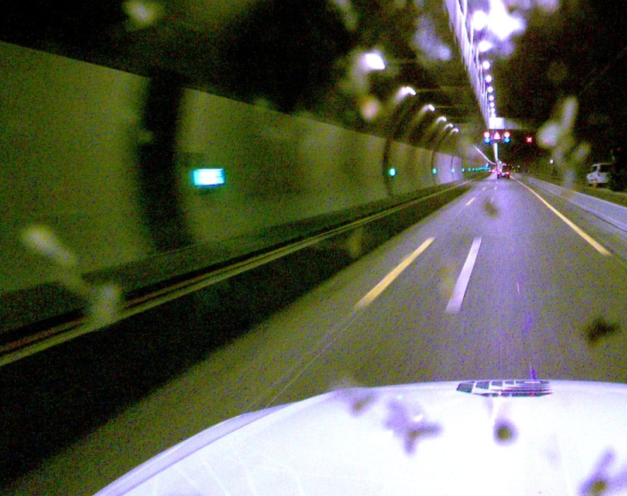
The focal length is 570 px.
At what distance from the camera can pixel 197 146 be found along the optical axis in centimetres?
1262

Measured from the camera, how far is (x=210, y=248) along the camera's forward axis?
38.5 ft

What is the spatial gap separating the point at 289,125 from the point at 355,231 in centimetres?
399

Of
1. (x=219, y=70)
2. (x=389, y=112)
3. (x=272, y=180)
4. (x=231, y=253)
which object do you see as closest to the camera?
(x=231, y=253)

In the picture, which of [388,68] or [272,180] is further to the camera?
[388,68]

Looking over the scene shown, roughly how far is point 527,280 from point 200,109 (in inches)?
308

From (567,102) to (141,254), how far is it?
4400 centimetres

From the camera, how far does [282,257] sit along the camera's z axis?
1089 cm

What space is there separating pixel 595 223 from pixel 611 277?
7.50 meters

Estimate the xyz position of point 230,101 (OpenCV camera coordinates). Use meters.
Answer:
(-1.72, -3.20, 13.39)

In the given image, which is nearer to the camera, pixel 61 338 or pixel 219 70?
pixel 61 338

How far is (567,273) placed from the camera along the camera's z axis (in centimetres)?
764

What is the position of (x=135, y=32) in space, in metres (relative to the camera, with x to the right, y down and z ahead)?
(-2.64, -3.35, 9.81)

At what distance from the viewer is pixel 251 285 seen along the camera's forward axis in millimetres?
8447

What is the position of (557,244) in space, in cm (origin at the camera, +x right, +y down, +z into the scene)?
(473, 3, 1051)

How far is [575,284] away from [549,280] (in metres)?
0.47

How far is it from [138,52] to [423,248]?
579 cm

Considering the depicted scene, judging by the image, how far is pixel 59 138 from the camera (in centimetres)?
926

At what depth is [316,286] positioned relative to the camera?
8092 millimetres

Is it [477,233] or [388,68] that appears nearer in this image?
[477,233]

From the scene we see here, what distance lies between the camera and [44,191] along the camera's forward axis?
9.12 meters

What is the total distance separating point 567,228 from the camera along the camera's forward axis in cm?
1314

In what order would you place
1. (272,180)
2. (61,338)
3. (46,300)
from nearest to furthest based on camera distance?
(61,338) < (46,300) < (272,180)
